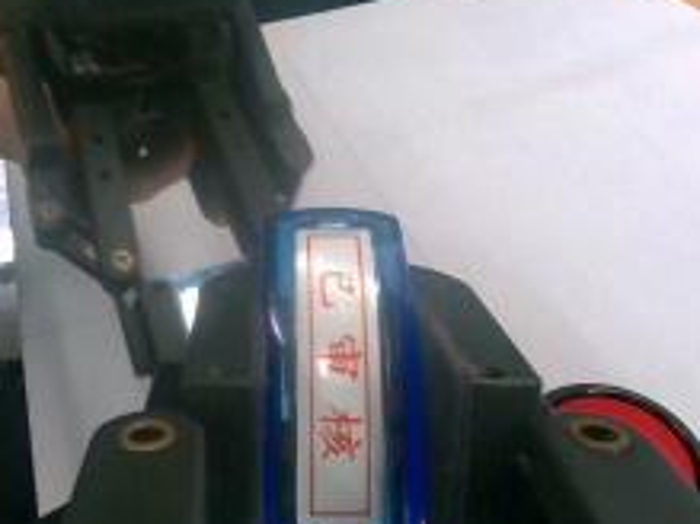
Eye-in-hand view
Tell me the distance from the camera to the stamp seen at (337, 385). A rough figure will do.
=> ~8 centimeters
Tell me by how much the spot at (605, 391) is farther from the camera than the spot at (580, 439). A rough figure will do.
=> ~22 centimeters
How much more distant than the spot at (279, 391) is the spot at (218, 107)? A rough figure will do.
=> ~12 centimeters
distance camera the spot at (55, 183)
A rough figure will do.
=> ~18 centimeters
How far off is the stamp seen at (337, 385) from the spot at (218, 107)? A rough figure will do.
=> ~14 centimeters
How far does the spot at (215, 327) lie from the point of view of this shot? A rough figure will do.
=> ~9 centimeters
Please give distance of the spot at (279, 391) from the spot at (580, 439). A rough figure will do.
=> ~3 centimeters
